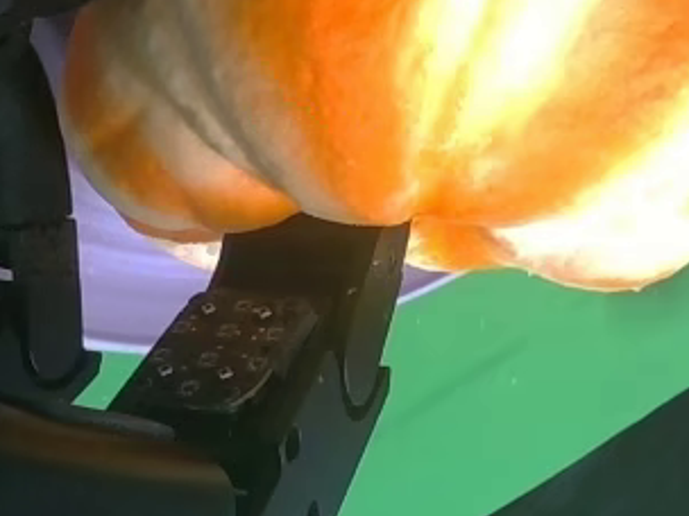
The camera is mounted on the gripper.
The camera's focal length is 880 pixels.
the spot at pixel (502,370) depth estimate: 333 mm
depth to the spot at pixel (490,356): 320 mm
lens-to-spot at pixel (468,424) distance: 358 mm
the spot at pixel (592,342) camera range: 351 mm
